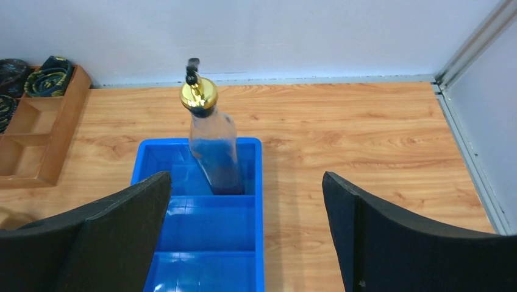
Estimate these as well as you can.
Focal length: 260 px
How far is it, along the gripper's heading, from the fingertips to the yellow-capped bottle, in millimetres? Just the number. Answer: 110
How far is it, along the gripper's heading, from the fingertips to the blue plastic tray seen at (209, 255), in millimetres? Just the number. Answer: 47
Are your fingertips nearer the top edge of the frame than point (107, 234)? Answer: yes
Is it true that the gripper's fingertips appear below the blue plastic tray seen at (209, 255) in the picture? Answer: no
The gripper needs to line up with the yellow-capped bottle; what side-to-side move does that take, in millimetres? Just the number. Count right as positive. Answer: -42
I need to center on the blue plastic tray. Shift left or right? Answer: left
